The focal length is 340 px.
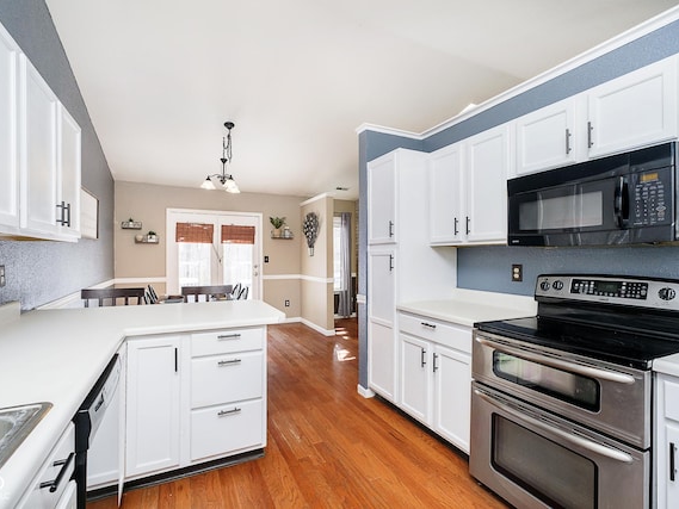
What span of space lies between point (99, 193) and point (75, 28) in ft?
7.01

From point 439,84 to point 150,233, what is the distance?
4.68m

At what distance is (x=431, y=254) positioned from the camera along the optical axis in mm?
2829

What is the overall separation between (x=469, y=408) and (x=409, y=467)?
1.66 feet

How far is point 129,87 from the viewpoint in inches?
125

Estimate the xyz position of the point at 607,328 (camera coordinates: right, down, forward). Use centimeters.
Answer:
(138, 38, 177)

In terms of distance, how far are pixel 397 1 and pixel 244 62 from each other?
1361 mm

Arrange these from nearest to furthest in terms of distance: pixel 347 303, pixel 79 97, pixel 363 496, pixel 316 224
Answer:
pixel 363 496 → pixel 79 97 → pixel 316 224 → pixel 347 303

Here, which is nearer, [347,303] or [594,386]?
[594,386]

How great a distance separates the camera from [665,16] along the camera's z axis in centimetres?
166

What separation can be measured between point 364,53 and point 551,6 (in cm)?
126

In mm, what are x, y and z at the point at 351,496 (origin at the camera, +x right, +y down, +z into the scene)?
(62, 1281, 1810)

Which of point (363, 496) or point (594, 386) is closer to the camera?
point (594, 386)

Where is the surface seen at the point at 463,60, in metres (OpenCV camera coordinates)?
(0.99, -1.55, 2.75)

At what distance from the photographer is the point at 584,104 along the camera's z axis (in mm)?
1779

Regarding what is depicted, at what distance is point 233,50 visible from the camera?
8.94 ft

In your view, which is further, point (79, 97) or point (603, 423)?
point (79, 97)

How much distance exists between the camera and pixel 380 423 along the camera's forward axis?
102 inches

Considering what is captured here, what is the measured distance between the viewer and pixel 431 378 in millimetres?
2324

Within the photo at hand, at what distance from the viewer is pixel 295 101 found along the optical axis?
3.47 meters

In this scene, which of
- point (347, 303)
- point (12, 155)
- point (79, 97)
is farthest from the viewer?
point (347, 303)

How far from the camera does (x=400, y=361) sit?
2.67 m

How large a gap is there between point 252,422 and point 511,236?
1.91 metres
